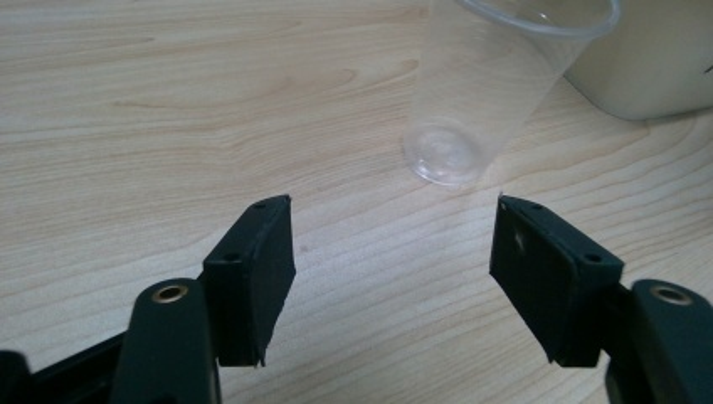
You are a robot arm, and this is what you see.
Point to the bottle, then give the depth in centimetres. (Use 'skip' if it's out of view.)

skip

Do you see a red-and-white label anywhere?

nope

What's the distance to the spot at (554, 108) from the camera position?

25cm

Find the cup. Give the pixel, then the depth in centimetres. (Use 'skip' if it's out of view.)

(483, 93), 14cm

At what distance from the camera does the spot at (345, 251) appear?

17cm

